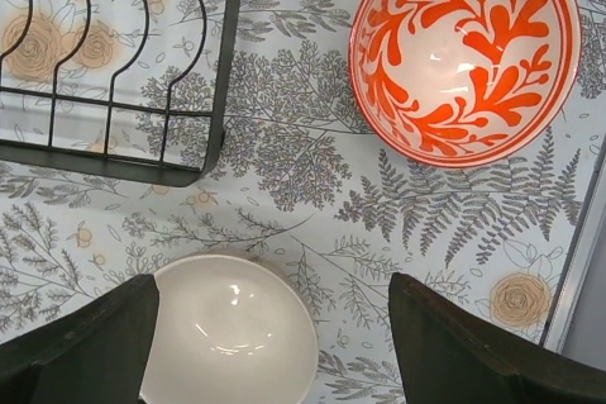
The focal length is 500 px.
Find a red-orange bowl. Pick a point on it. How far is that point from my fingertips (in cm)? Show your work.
Where the fingertips would meet: at (271, 285), depth: about 14.9 cm
Red-orange bowl: at (466, 38), depth: about 28.6 cm
Ahead = object depth - fingertip depth = 28.6 - 14.9 = 13.7 cm
Right of the fingertips: about 11.1 cm
Down from the fingertips: about -12.5 cm
Total distance = sqrt(ahead^2 + right^2 + down^2) = sqrt(13.7^2 + 11.1^2 + (-12.5)^2) = 21.6 cm
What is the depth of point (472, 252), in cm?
33.0
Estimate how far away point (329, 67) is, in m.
0.310
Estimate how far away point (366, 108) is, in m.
0.260
